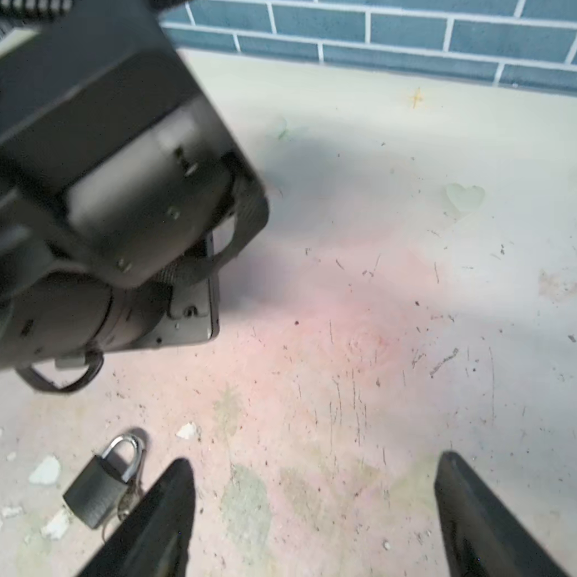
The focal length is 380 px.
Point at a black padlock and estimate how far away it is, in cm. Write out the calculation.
Location: (98, 487)
Edge pixels: (89, 462), (126, 491)
Span in the image = √((126 - 89)² + (491 - 462)²) = 47 px
Actual span ≈ 3.1 cm
Distance from the camera = focal length × actual span / span in the image = 380 × 3.1 / 47 = 25.1 cm
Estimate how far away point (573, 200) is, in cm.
32.3
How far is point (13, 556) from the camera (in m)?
0.24
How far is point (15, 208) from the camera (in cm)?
9.2
